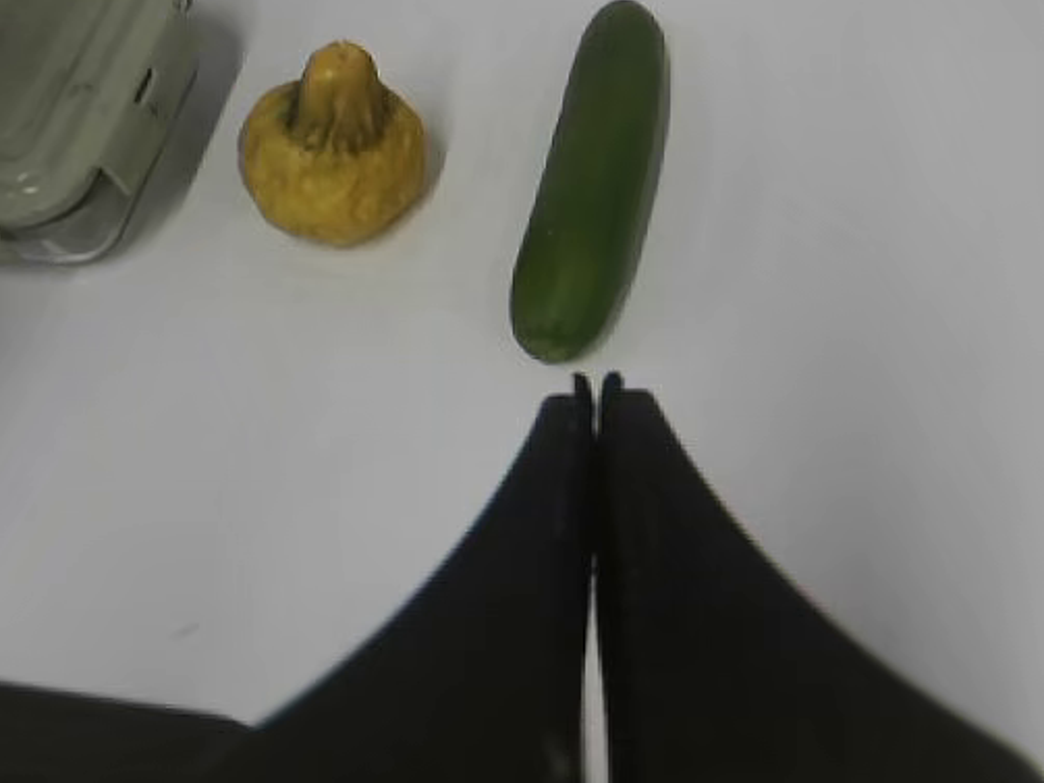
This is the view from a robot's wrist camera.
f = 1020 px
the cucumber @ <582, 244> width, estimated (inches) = 1.8
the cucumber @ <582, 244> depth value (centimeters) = 37.5
